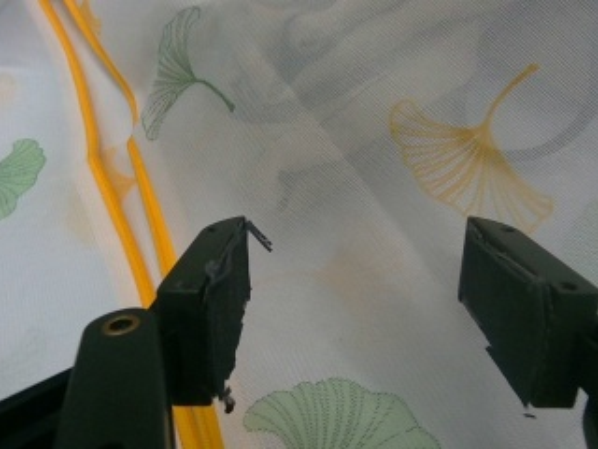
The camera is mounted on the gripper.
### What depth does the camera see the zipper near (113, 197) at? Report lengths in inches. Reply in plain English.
The z-distance from the camera to the zipper near (113, 197) is 7.4 in.

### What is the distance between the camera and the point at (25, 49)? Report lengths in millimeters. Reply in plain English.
The point at (25, 49) sits 263 mm from the camera.

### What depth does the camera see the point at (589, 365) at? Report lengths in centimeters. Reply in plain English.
The point at (589, 365) lies at roughly 6.5 cm from the camera.

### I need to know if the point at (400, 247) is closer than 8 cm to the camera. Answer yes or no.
No

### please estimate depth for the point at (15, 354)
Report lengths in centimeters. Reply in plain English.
Relative to the camera, the point at (15, 354) sits at a depth of 15.7 cm.

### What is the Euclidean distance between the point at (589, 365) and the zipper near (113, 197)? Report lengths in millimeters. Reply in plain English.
The distance separating the point at (589, 365) and the zipper near (113, 197) is roughly 184 mm.

